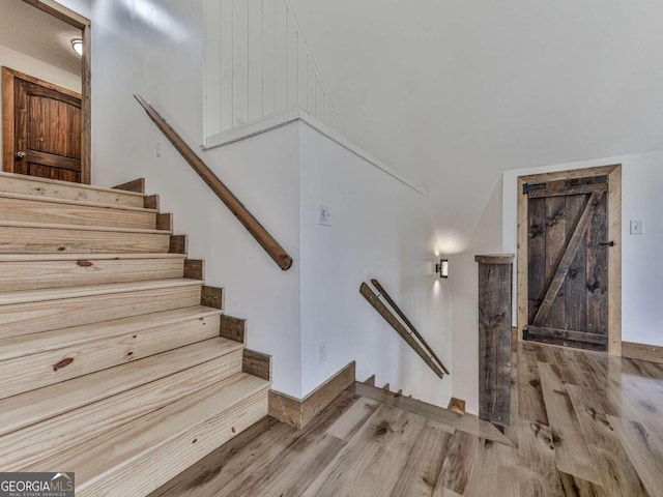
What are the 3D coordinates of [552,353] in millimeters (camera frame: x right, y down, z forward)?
(1996, 949, 2619)

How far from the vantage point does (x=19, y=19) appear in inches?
120

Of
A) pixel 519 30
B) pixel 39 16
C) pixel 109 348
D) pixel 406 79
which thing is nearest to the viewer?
pixel 109 348

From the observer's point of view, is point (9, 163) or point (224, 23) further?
point (9, 163)

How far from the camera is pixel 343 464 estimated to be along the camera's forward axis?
119 centimetres

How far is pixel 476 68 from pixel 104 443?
3.05 meters

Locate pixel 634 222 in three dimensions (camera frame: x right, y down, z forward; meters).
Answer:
(2.63, -0.23, 2.52)

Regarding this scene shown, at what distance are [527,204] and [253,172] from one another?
278 centimetres

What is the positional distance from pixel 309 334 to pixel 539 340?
2.64 meters

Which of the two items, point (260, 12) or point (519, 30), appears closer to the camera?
point (519, 30)

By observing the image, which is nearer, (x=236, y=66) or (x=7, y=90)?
(x=236, y=66)

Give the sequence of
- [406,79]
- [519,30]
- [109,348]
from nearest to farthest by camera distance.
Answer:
[109,348] → [519,30] → [406,79]

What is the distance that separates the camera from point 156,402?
1.24 metres

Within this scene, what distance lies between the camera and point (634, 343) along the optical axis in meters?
2.50

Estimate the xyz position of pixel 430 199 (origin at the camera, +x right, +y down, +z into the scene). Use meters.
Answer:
(1.13, -0.56, 3.31)

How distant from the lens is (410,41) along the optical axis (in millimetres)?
2266

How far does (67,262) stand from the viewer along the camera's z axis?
150cm

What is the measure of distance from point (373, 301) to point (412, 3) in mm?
2191

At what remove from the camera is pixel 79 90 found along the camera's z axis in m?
3.91

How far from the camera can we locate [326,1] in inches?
94.7

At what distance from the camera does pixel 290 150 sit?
57.9 inches

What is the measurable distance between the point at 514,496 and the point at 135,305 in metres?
1.88

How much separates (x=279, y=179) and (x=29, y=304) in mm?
1195
